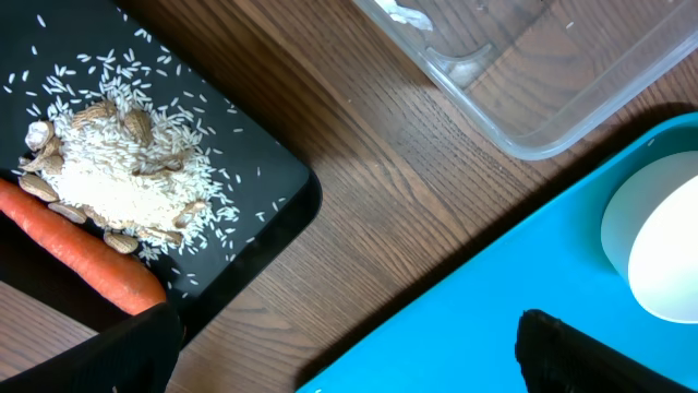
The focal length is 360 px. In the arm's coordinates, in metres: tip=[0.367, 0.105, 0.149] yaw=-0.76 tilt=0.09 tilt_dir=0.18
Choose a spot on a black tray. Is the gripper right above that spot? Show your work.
Black tray: pixel (262, 187)
Spot straight below the gripper: (338, 159)
Gap right in the picture ≈ -0.052 m
Gap up in the picture ≈ -0.019 m
Picture right, in the arm's axes = (cos(yaw), sin(yaw)) = (cos(-0.76), sin(-0.76)) = (0.725, -0.689)
Picture up, in the arm's axes = (-sin(yaw), cos(yaw)) = (0.689, 0.725)
Move = gap right × picture right + gap up × picture up = -0.052 × (0.725, -0.689) + (-0.019) × (0.689, 0.725) = (-0.051, 0.022) m
New position = tip + move = (0.367, 0.105) + (-0.051, 0.022) = (0.316, 0.127) m
Length of the move = √((-0.051)² + 0.022²) = 0.056 m
Lined up (within 0.02 m)? 0.056 ≥ 0.02, so no
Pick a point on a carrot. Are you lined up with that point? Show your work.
Carrot: pixel (81, 257)
Spot straight below the gripper: (338, 159)
Gap right in the picture ≈ -0.173 m
Gap up in the picture ≈ -0.062 m
Picture right, in the arm's axes = (cos(yaw), sin(yaw)) = (cos(-0.76), sin(-0.76)) = (0.725, -0.689)
Picture up, in the arm's axes = (-sin(yaw), cos(yaw)) = (0.689, 0.725)
Move = gap right × picture right + gap up × picture up = -0.173 × (0.725, -0.689) + (-0.062) × (0.689, 0.725) = (-0.168, 0.074) m
New position = tip + move = (0.367, 0.105) + (-0.168, 0.074) = (0.199, 0.179) m
Length of the move = √((-0.168)² + 0.074²) = 0.184 m
Lined up (within 0.02 m)? 0.184 ≥ 0.02, so no
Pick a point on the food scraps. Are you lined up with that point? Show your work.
Food scraps: pixel (120, 174)
Spot straight below the gripper: (338, 159)
Gap right in the picture ≈ -0.132 m
Gap up in the picture ≈ -0.003 m
Picture right, in the arm's axes = (cos(yaw), sin(yaw)) = (cos(-0.76), sin(-0.76)) = (0.725, -0.689)
Picture up, in the arm's axes = (-sin(yaw), cos(yaw)) = (0.689, 0.725)
Move = gap right × picture right + gap up × picture up = -0.132 × (0.725, -0.689) + (-0.003) × (0.689, 0.725) = (-0.098, 0.089) m
New position = tip + move = (0.367, 0.105) + (-0.098, 0.089) = (0.269, 0.194) m
Length of the move = √((-0.098)² + 0.089²) = 0.132 m
Lined up (within 0.02 m)? 0.132 ≥ 0.02, so no
